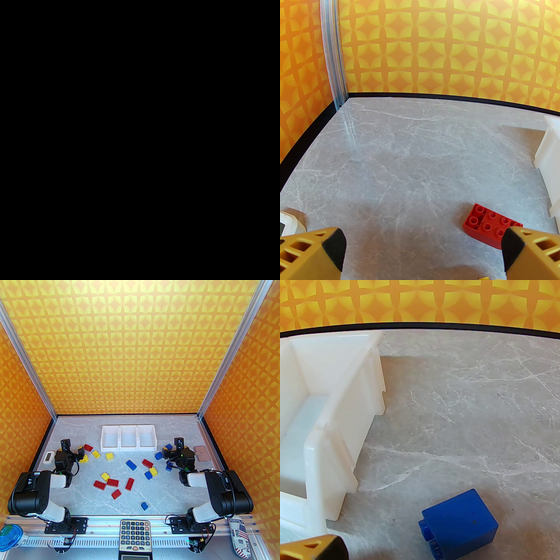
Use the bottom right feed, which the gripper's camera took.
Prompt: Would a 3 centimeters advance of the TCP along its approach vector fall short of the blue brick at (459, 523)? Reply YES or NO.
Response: YES

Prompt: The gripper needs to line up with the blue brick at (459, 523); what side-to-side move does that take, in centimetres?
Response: right: 0.2 centimeters

